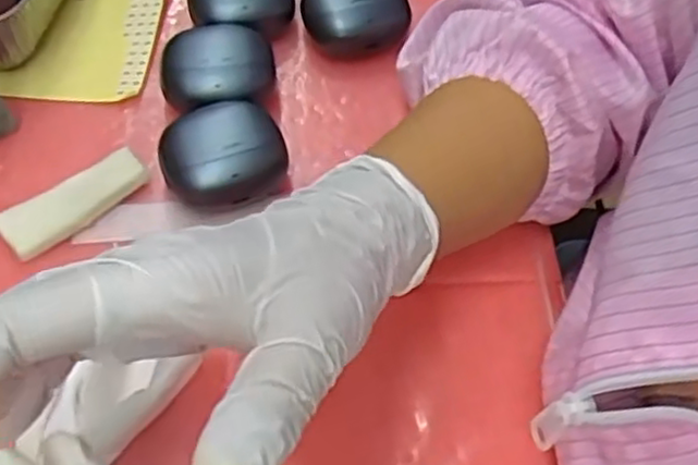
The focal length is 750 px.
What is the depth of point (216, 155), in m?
0.336
